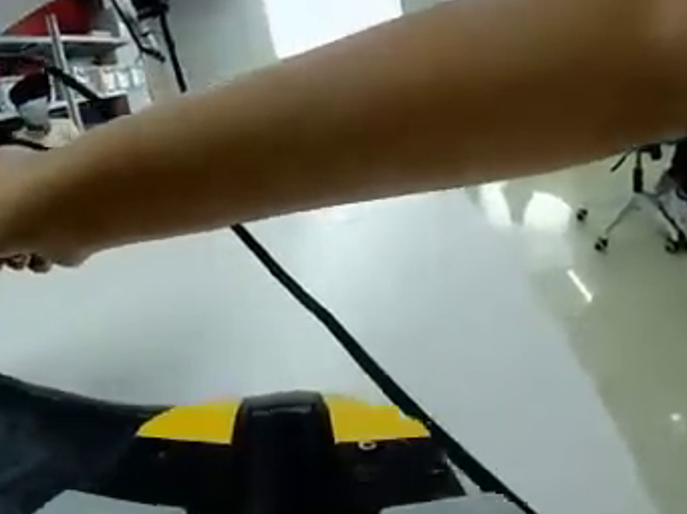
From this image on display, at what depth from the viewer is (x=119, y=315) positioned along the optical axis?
274 millimetres

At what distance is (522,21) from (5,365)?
1.112ft

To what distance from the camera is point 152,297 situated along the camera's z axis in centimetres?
29.5

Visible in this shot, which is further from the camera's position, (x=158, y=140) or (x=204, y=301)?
(x=204, y=301)

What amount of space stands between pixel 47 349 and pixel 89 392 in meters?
0.081

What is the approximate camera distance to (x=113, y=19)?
3.399 m

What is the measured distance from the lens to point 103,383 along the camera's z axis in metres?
0.199

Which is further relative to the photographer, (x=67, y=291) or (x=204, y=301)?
(x=67, y=291)

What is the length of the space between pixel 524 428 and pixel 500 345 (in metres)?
0.051

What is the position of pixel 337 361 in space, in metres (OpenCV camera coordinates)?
(-0.002, 0.049, 0.196)

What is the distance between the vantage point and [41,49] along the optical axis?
234.2 cm

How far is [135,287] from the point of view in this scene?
0.316m

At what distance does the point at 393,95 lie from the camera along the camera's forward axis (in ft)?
0.365

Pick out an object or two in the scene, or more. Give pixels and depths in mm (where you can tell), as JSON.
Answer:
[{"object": "white table", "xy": [210, 303], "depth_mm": 271}, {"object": "black cable", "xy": [355, 351]}]

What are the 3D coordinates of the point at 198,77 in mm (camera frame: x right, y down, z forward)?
(-1728, -2174, 4659)

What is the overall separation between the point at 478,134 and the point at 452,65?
21 mm

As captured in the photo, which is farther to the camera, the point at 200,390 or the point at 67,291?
the point at 67,291

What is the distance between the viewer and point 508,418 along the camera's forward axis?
0.144 metres
